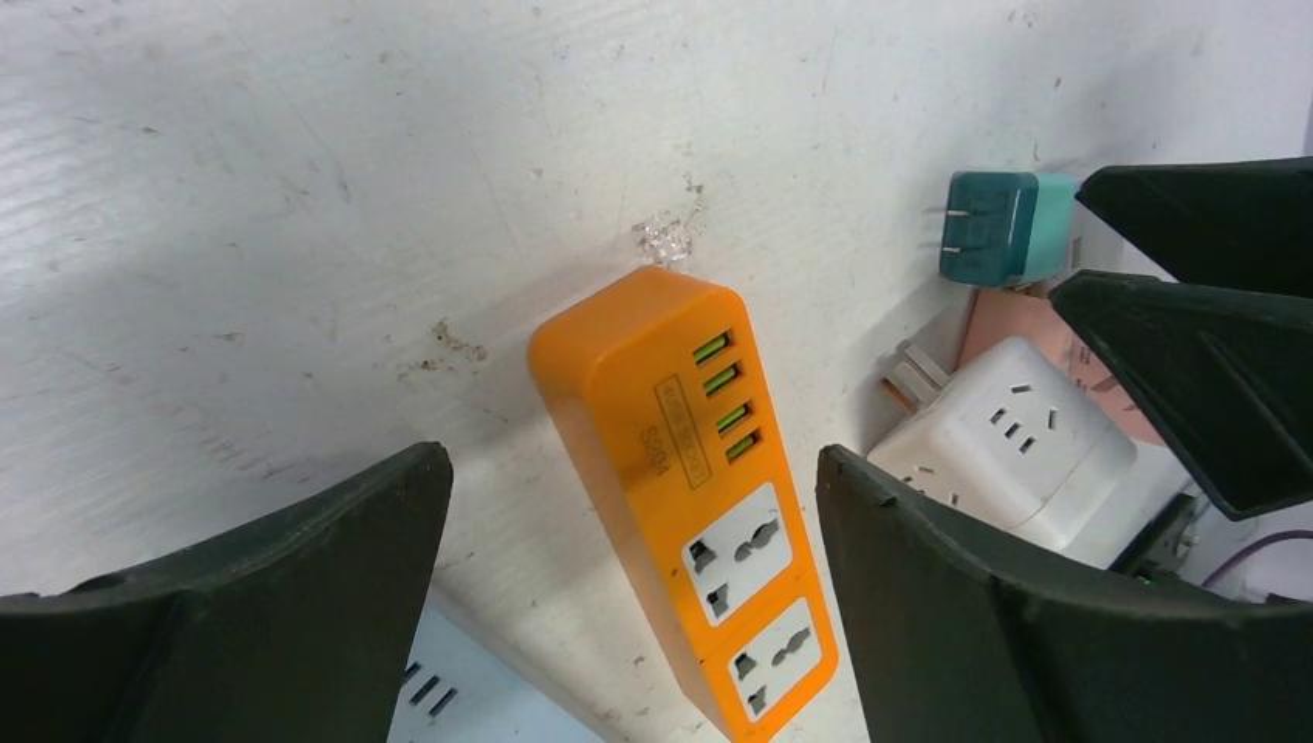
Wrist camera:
Operator: With fingers that open to 11 cm, is the teal USB plug too wide for the gripper to close around it? Yes or no?
Robot: No
Operator: The direction from the light blue power strip near (471, 703) to the white adapter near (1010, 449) in the image: down or up?
Robot: Up
Operator: If the robot picked up the teal USB plug and carried it to the orange socket strip near (644, 362), would that object end up farther from the camera or closer to it than where it started?
Robot: Closer
Operator: For moving the orange socket strip near (644, 362) to the light blue power strip near (471, 703), state the direction in the image: up or down.
Robot: Down
Operator: With the light blue power strip near (471, 703) as reference, answer right or left: where is the white adapter in the image?
Robot: Right
Operator: How does the light blue power strip near (471, 703) compare with the teal USB plug in distance from the camera? Answer farther or closer.
Robot: Closer
Operator: To get to the teal USB plug, what vertical direction in the photo does the white adapter need to move in?
Robot: Up
Operator: right or left: where does the orange socket strip near (644, 362) have to go to get to the white adapter?
Robot: Right
